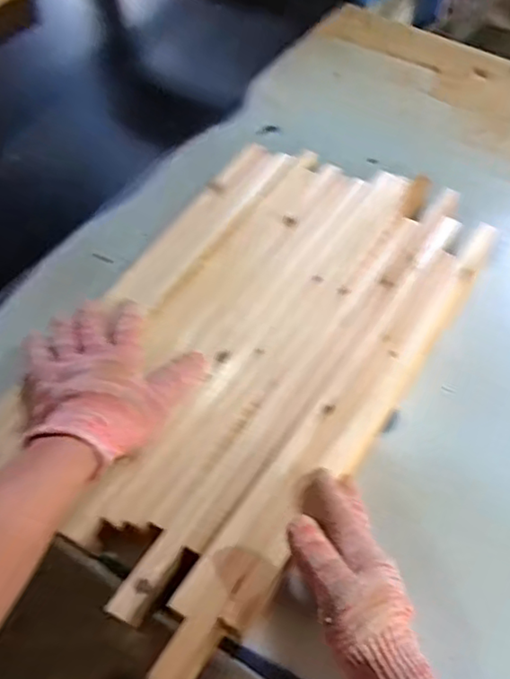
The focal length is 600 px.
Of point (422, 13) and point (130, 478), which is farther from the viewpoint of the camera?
point (422, 13)

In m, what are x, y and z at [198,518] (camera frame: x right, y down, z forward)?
(-0.046, 0.146, 0.479)

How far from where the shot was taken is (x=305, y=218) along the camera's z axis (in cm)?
68.7

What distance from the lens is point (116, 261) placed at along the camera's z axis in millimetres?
728

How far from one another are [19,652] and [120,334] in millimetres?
984

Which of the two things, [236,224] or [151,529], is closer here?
[151,529]

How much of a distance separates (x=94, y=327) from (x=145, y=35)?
2.629ft

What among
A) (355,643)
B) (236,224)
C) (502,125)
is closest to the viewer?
(355,643)

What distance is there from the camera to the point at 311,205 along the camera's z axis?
698 mm

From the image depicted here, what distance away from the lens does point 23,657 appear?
1.223 m

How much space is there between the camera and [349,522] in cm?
43.7

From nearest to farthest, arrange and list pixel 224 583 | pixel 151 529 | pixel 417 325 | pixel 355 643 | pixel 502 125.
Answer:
pixel 355 643 < pixel 224 583 < pixel 151 529 < pixel 417 325 < pixel 502 125

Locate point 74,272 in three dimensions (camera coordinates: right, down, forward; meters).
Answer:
(-0.196, -0.069, 0.706)

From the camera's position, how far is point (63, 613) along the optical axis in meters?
1.259

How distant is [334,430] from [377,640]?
19.4 centimetres

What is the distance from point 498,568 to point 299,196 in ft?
1.491

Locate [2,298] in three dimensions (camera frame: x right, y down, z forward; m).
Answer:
(-0.275, -0.041, 0.713)

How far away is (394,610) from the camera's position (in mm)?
378

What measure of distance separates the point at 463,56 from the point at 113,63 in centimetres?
58.7

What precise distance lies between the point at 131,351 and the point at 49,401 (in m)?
0.088

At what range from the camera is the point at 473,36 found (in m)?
2.457

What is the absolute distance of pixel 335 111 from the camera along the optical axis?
88.8 centimetres

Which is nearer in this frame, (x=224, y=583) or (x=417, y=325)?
(x=224, y=583)
